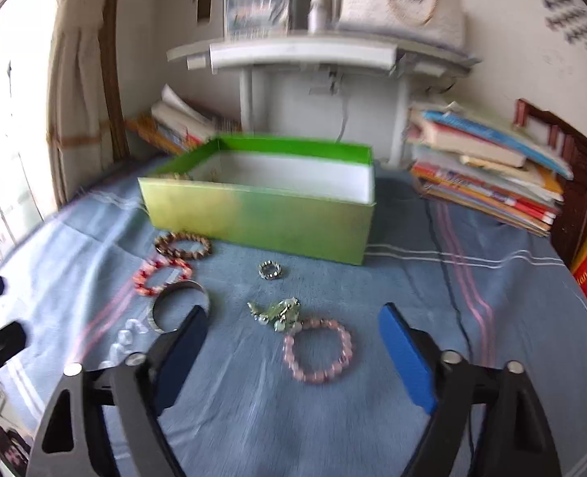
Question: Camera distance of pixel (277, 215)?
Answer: 24.4 cm

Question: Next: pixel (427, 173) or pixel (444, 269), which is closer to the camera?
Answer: pixel (444, 269)

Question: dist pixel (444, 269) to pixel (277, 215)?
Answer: 19.8 cm

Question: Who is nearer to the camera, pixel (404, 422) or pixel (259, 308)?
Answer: pixel (404, 422)

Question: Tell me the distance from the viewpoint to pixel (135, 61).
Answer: 43.9 cm

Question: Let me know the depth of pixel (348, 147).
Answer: 37.9 cm

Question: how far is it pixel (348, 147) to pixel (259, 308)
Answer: 29.1 cm

